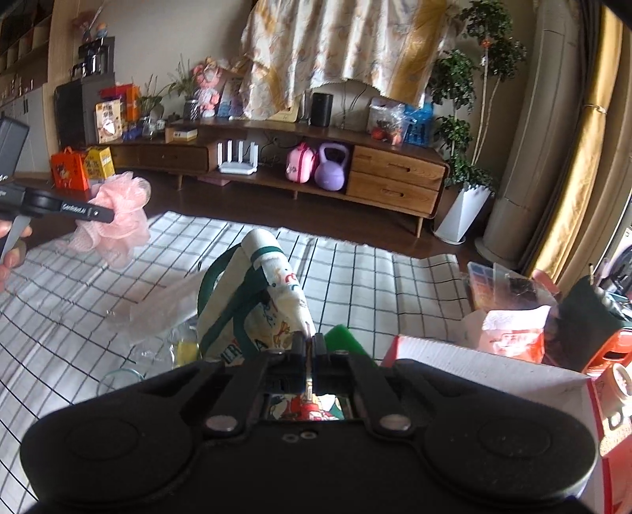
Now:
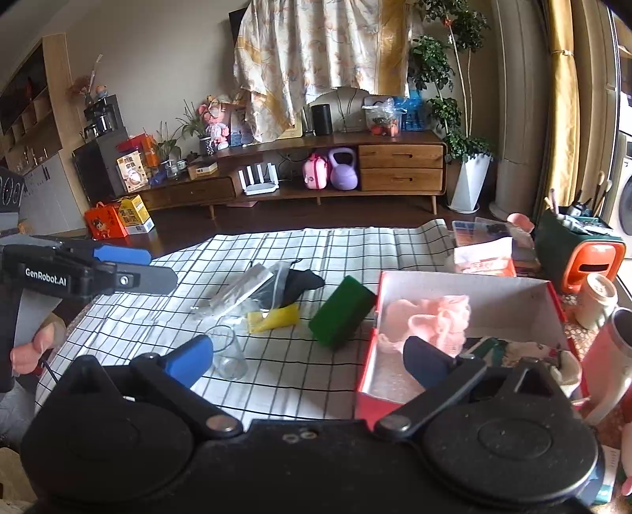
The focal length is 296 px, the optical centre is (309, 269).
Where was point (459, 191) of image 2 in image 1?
[449, 219]
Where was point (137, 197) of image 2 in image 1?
[106, 149]
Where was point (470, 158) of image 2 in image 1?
[471, 188]
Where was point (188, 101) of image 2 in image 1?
[184, 57]
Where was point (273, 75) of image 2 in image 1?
[283, 50]
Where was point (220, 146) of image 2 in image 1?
[205, 114]
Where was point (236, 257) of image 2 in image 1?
[183, 248]
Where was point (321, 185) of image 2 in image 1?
[303, 178]
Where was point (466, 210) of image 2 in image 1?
[451, 241]
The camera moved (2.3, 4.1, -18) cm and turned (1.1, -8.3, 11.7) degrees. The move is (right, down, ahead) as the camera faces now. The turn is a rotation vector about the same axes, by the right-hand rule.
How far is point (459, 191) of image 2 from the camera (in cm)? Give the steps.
Match in image 1: (449, 219)
Lens distortion: too large to triangulate
Estimated depth ≈ 160.1 cm
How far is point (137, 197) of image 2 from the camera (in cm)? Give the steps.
Match in image 1: (106, 149)
Lens distortion: too large to triangulate
Estimated depth ≈ 199.3 cm
